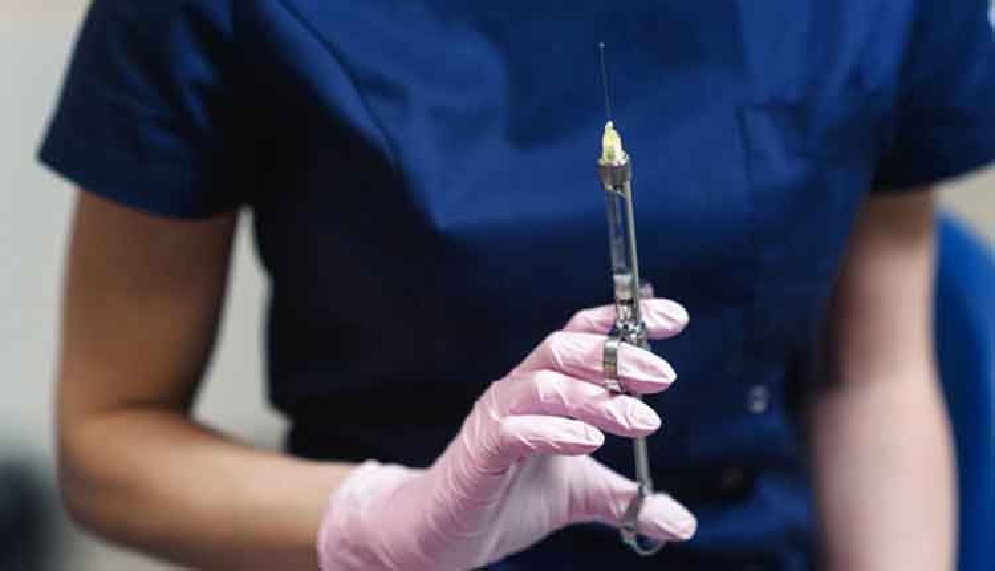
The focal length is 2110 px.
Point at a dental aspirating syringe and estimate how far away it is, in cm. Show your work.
Pixel: (626, 299)
Edges: (602, 44), (642, 554)
Size in the image = √((642 − 602)² + (554 − 44)²) = 512 px
Real size ≈ 21.0 cm
Distance from the camera = focal length × real size / size in the image = 2110 × 21.0 / 512 = 86.5 cm
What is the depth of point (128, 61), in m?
1.027
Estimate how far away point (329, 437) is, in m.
1.137
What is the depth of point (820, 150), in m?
1.073
